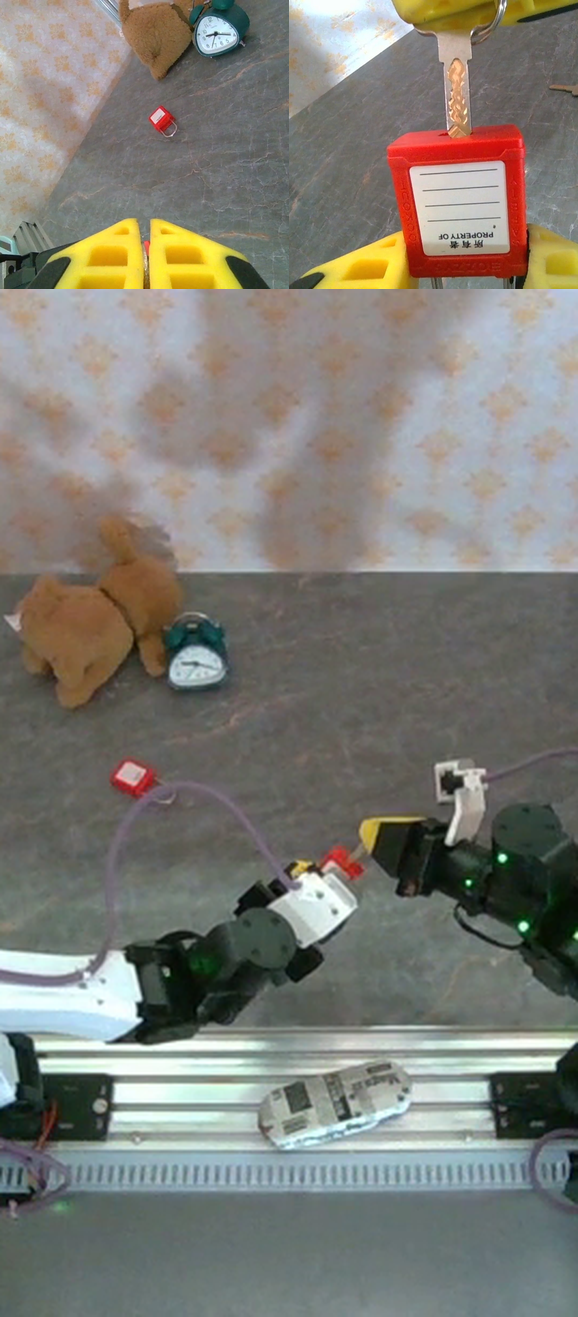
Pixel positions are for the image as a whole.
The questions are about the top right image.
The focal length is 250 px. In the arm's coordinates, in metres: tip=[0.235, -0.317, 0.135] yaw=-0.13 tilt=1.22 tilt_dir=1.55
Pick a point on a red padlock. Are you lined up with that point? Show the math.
Red padlock: pixel (457, 201)
Spot straight below the gripper: (470, 242)
Error right in the image ~ 0.006 m (as if seen from straight overhead; perspective puts the point's pixel left of the landing spot)
Error up in the image ~ 0.000 m
Image right, in the arm's axes = (cos(yaw), sin(yaw)) = (cos(-0.13), sin(-0.13)) = (0.992, -0.130)
Image up, in the arm's axes = (-sin(yaw), cos(yaw)) = (0.130, 0.992)
Move = error right * image right + error up * image up = 0.006 * (0.992, -0.130) + 0.000 * (0.130, 0.992) = (0.006, -0.001) m
New position = tip + move = (0.235, -0.317) + (0.006, -0.001) = (0.241, -0.318) m
Distance to move = sqrt(0.006**2 + (-0.001)**2) = 0.006 m
Lined up (within 0.02 m)? 0.006 < 0.02, so yes
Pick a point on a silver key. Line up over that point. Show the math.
Silver key: pixel (457, 94)
Spot straight below the gripper: (470, 242)
Error right in the image ~ 0.012 m (as if seen from straight overhead; perspective puts the point's pixel left of the landing spot)
Error up in the image ~ 0.025 m
Image right, in the arm's axes = (cos(yaw), sin(yaw)) = (cos(-0.13), sin(-0.13)) = (0.992, -0.130)
Image up, in the arm's axes = (-sin(yaw), cos(yaw)) = (0.130, 0.992)
Move = error right * image right + error up * image up = 0.012 * (0.992, -0.130) + 0.025 * (0.130, 0.992) = (0.015, 0.023) m
New position = tip + move = (0.235, -0.317) + (0.015, 0.023) = (0.250, -0.294) m
Distance to move = sqrt(0.015**2 + 0.023**2) = 0.027 m
Lined up before moving (within 0.02 m)? 0.027 >= 0.02, so no
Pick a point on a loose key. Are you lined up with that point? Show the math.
Loose key: pixel (577, 90)
Spot straight below the gripper: (470, 242)
Error right in the image ~ 0.103 m
Error up in the image ~ 0.218 m
Image right, in the arm's axes = (cos(yaw), sin(yaw)) = (cos(-0.13), sin(-0.13)) = (0.992, -0.130)
Image up, in the arm's axes = (-sin(yaw), cos(yaw)) = (0.130, 0.992)
Move = error right * image right + error up * image up = 0.103 * (0.992, -0.130) + 0.218 * (0.130, 0.992) = (0.131, 0.203) m
New position = tip + move = (0.235, -0.317) + (0.131, 0.203) = (0.366, -0.114) m
Distance to move = sqrt(0.131**2 + 0.203**2) = 0.242 m
Lined up (within 0.02 m)? 0.242 >= 0.02, so no
